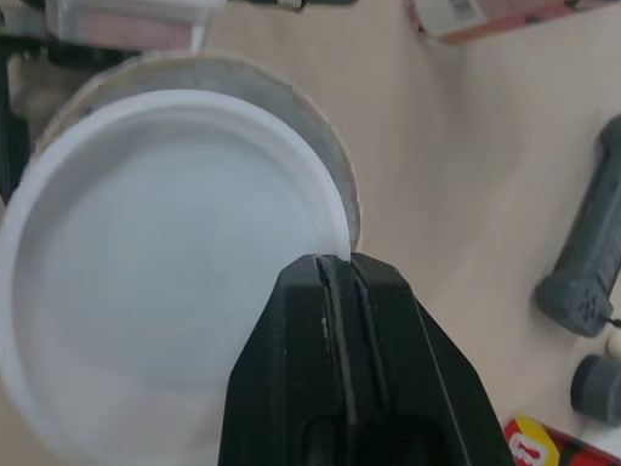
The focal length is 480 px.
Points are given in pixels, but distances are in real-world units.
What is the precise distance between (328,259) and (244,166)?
0.028m

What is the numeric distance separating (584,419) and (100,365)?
22.40 inches

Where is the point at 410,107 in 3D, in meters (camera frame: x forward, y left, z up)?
(0.315, -0.066, 0.084)

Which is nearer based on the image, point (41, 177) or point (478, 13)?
point (41, 177)

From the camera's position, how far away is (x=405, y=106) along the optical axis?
0.312m

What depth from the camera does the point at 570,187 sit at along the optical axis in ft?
1.453

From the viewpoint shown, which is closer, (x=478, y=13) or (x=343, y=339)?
(x=343, y=339)

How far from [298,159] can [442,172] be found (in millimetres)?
261

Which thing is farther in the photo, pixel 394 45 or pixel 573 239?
pixel 573 239

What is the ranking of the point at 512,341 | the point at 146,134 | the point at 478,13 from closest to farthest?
the point at 146,134, the point at 478,13, the point at 512,341

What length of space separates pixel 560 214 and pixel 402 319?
431 millimetres

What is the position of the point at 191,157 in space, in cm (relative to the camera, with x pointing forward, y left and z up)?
(9.4, 2.4, 1.5)

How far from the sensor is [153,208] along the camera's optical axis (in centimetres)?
9.4

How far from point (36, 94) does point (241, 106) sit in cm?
14.5

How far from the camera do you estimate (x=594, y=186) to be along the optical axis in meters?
0.462

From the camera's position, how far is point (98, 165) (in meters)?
0.086

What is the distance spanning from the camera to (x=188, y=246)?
0.099 m

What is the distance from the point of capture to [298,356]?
2.46 inches

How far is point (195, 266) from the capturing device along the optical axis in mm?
100

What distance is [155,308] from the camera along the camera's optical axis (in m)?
0.098

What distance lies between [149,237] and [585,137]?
1.523 ft

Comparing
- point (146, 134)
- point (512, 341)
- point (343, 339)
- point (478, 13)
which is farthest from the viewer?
point (512, 341)

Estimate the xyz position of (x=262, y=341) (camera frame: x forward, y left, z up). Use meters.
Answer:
(0.067, 0.007, -0.015)
